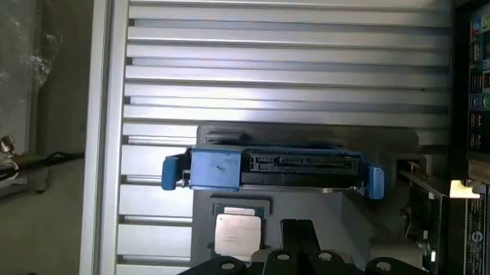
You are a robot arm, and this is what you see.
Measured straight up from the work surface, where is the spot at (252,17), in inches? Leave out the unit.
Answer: 0.0
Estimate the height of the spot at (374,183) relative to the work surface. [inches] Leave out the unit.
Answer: 6.3
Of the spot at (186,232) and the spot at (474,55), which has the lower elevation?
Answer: spot at (186,232)
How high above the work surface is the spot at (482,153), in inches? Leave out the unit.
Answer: 1.5
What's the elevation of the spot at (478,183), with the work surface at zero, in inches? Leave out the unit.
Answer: 1.1
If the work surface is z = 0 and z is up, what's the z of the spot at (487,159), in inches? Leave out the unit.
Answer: 1.7
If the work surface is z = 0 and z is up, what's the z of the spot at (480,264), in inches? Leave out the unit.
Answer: 0.7
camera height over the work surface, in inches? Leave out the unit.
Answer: 13.0
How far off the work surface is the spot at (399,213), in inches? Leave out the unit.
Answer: 1.1
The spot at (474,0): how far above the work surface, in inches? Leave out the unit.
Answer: 1.7
